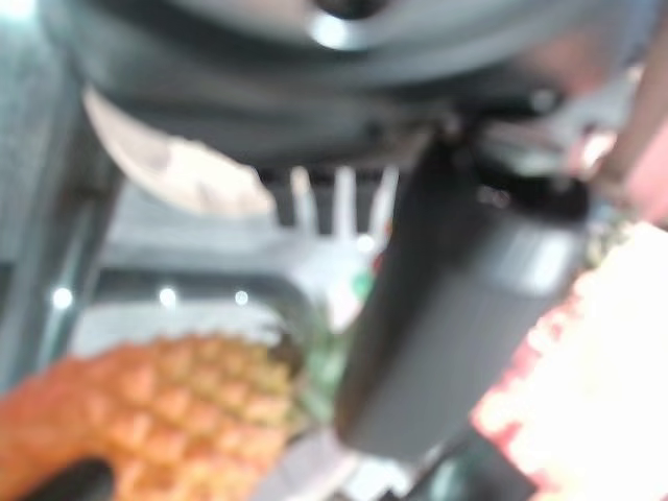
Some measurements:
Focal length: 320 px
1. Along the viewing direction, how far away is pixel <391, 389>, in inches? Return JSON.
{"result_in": 3.5}
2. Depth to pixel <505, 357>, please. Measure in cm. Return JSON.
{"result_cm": 7.2}
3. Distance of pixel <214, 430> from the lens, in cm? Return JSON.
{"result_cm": 11.3}
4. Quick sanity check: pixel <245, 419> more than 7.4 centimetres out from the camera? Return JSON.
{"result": true}
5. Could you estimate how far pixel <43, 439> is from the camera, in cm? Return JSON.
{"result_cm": 8.8}
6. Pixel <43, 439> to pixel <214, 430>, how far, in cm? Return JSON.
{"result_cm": 4.7}
